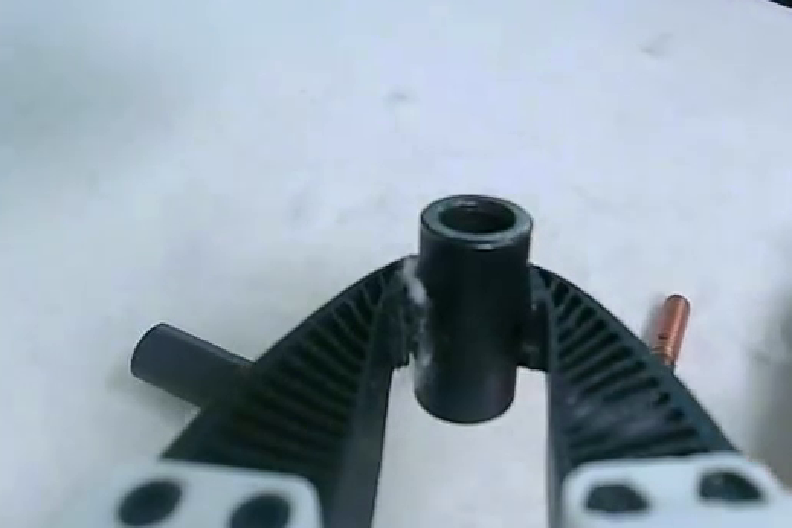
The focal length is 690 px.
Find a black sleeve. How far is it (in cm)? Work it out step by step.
Position in the image: (475, 298)
Opposite edges: (463, 196), (463, 423)
Size in the image = 423 - 196 = 227 px
Real size ≈ 4.0 cm
Depth = focal length · real size / size in the image = 690 · 4.0 / 227 = 12.2 cm
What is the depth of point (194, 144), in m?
0.298
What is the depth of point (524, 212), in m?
0.119
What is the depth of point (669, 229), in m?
0.282
